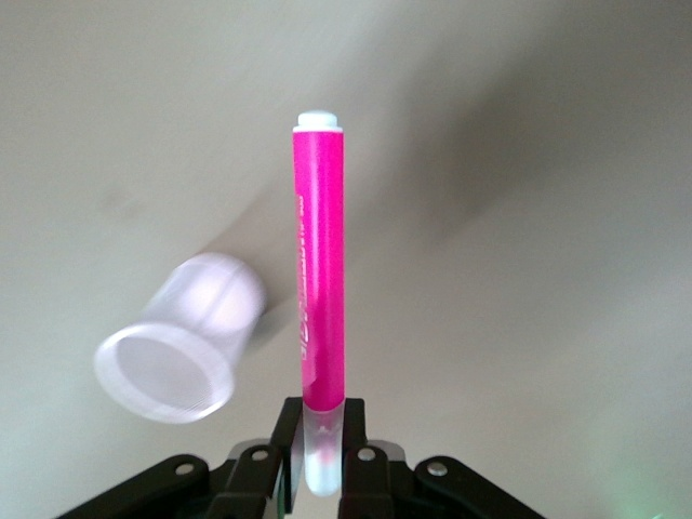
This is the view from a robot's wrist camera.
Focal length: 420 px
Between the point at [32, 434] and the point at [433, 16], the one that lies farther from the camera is the point at [32, 434].
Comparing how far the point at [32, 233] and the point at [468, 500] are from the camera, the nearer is the point at [468, 500].
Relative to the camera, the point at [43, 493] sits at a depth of 59.9 cm.
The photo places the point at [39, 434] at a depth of 51.8 cm.
